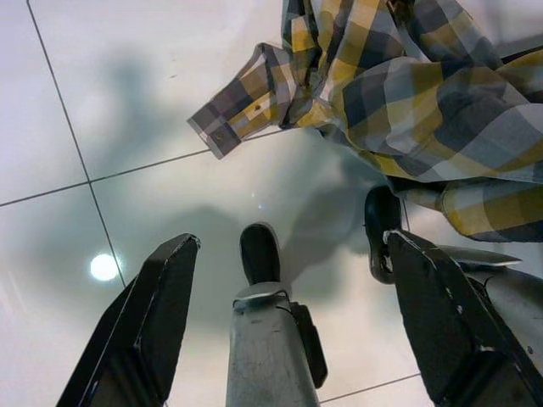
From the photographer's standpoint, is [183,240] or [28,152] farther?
[28,152]

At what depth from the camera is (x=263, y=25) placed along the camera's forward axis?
59.9 centimetres

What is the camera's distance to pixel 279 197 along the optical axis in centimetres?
64.7

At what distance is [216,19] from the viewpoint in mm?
595

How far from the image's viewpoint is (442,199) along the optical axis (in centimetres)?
40.8

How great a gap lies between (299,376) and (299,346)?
0.136 ft

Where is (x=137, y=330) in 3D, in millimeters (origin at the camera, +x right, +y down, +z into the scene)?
(-28, 27, 70)

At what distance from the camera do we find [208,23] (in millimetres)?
596

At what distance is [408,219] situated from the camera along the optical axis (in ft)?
2.198

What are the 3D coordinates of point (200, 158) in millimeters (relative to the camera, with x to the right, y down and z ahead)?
(-133, -77, 630)

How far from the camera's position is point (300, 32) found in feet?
1.821

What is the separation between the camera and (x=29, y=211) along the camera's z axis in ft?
2.063

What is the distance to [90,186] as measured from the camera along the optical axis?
63.0 cm

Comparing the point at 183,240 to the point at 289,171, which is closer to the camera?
the point at 183,240

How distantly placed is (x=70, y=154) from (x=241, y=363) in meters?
0.548

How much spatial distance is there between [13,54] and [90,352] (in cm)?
71.7

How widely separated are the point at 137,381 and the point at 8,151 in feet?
2.312

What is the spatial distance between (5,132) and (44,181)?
0.334ft

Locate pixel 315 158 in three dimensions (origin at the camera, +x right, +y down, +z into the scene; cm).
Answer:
(7.9, -7.9, 64.0)

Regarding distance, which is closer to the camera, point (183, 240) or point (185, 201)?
point (183, 240)

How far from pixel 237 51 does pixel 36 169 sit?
42.4 centimetres
